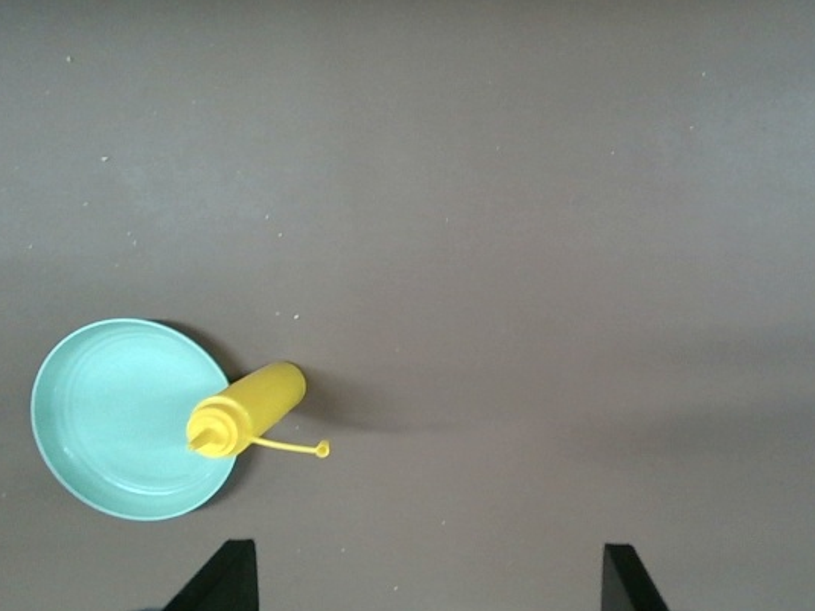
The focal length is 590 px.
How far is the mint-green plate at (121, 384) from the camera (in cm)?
57.8
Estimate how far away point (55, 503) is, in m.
0.60
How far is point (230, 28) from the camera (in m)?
0.52
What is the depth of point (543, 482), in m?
0.58
